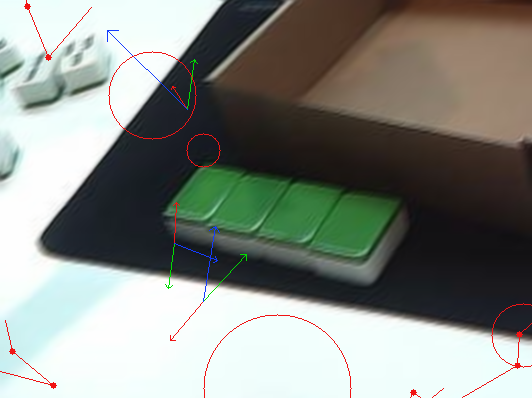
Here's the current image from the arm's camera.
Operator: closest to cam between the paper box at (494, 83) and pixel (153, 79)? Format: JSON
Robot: {"value": "paper box at (494, 83)"}
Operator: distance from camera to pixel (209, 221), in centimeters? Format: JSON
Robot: {"value_cm": 51.1}
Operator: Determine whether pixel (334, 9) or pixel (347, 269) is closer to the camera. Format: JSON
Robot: {"value": "pixel (347, 269)"}
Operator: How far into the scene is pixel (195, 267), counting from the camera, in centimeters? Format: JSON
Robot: {"value_cm": 52.2}
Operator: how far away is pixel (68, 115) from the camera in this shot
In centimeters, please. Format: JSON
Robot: {"value_cm": 69.6}
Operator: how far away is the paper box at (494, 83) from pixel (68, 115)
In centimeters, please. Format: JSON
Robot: {"value_cm": 31.1}
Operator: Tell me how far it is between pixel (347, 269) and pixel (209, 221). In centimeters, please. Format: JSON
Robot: {"value_cm": 8.6}
